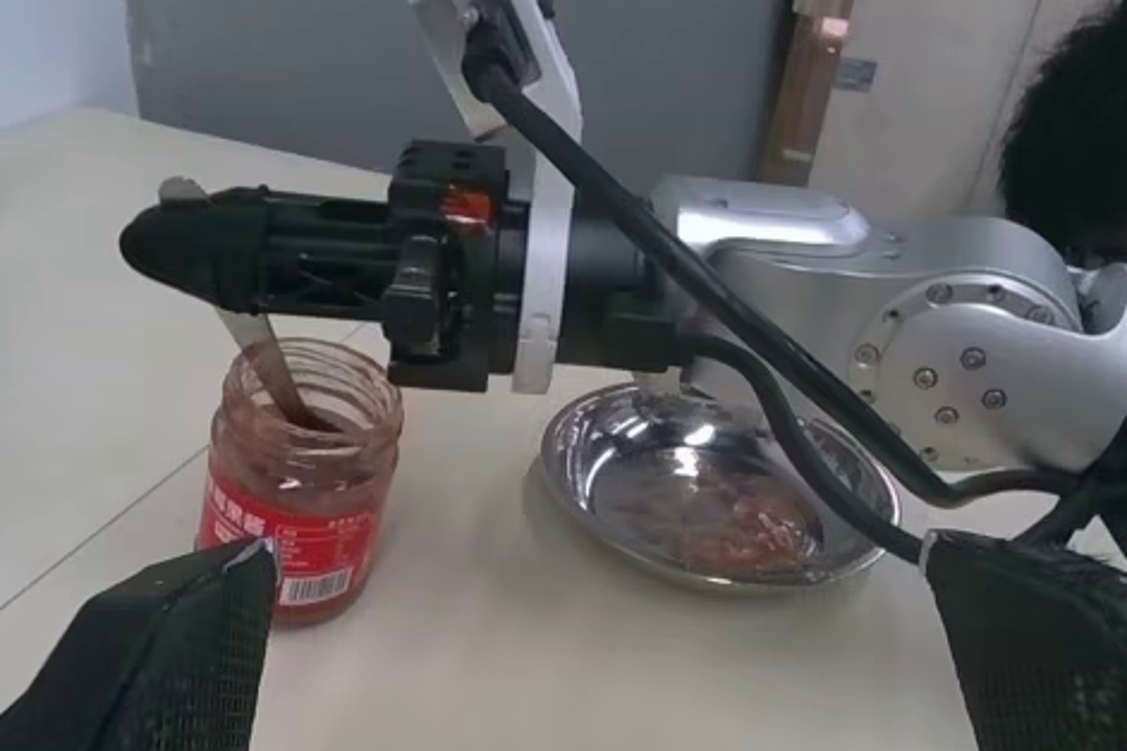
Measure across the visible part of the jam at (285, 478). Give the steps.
True span ≈ 5.6 cm
Endpoints: (210, 458), (383, 504)
Apparent span = √((383 - 210)² + (504 - 458)²) = 179 px
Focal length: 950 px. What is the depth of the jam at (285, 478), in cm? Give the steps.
Distance = focal length · true span / apparent span = 950 · 5.6 / 179 = 29.7 cm
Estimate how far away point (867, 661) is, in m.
0.319
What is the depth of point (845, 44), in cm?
81.4
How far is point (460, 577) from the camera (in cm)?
33.5
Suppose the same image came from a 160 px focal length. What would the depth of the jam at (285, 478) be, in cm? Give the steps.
Distance = focal length · true span / apparent span = 160 · 5.6 / 179 = 5.0 cm
